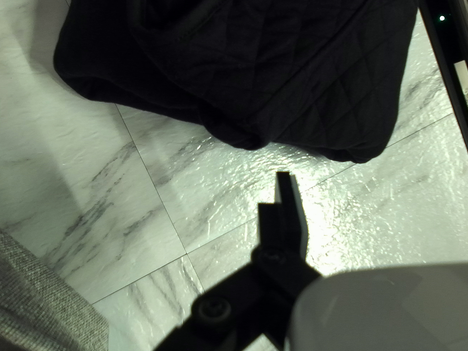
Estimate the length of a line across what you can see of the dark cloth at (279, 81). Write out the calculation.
Real size ~ 22.8 cm
Endpoints: (64, 81), (401, 81)
Size in pixels = 401 - 64 = 337 px
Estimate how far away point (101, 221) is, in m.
0.258
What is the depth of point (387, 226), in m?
0.348
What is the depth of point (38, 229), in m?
0.244
